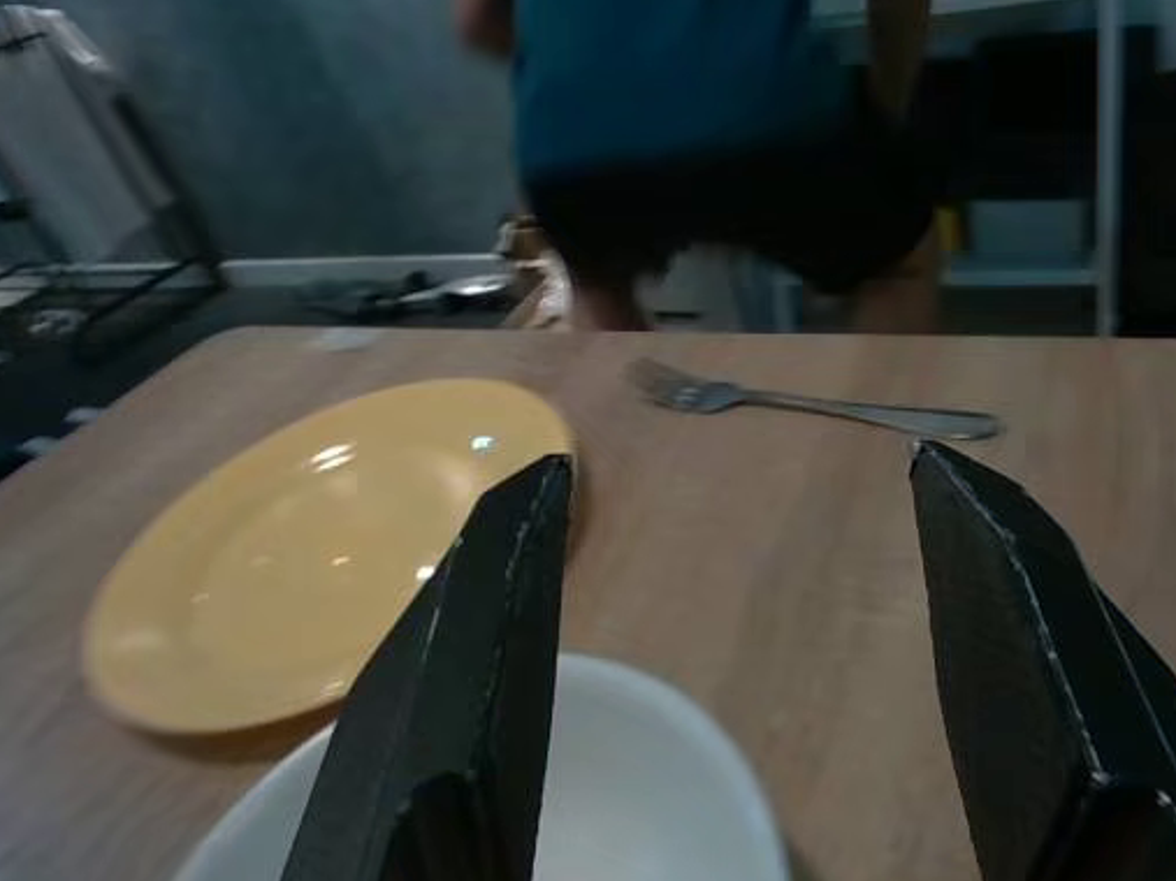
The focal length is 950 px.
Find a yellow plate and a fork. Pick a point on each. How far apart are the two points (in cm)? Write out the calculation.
Yellow plate: at (298, 548), depth ≈ 43.9 cm
Fork: at (815, 406), depth ≈ 43.8 cm
Offset in the image plane ≈ 24.9 cm
Depth offset = 43.9 - 43.8 = 0.1 cm
Straight-line distance = √(offset in the image plane² + depth offset²) = √(24.9² + 0.1²) = 24.9 cm
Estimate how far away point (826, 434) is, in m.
0.424
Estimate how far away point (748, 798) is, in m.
0.226
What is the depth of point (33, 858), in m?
0.332
